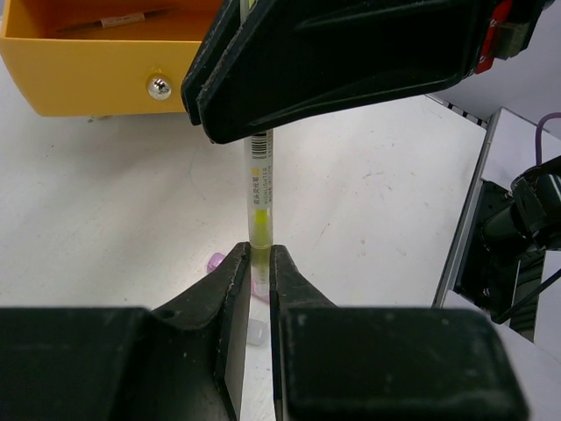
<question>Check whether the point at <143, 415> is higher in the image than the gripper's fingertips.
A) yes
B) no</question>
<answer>B</answer>
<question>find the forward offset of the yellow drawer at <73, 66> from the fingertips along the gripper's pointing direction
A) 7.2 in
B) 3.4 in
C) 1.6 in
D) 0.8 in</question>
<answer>A</answer>
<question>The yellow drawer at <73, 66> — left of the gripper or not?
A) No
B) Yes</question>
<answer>B</answer>
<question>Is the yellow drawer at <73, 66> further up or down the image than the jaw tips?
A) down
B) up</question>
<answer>B</answer>
